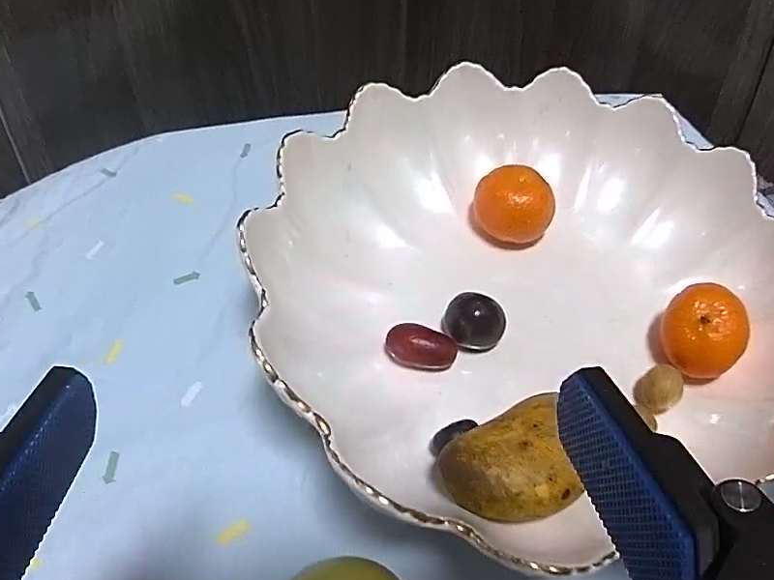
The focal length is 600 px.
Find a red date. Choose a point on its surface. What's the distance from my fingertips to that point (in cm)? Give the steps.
Where the fingertips would meet: at (325, 360), depth ≈ 13.1 cm
Red date: at (419, 346), depth ≈ 25.9 cm
Ahead = object depth − fingertip depth = 25.9 − 13.1 = 12.8 cm
Right of the fingertips ≈ 4.2 cm
Down from the fingertips ≈ 2.8 cm
Distance = √(ahead² + right² + down²) = √(12.8² + 4.2² + 2.8²) = 13.8 cm
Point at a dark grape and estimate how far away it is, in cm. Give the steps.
Location: (474, 320)
Edge pixels: (461, 349), (488, 295)
Span in pixels = √((488 − 461)² + (349 − 295)²) = 60 px
True span ≈ 2.8 cm
Depth = focal length × true span / span in pixels = 600 × 2.8 / 60 = 28.0 cm
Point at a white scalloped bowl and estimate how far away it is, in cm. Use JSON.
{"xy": [333, 226], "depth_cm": 30.2}
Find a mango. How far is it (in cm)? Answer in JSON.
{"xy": [513, 461], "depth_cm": 19.0}
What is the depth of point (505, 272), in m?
0.307
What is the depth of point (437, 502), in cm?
19.1
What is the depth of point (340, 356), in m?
0.260
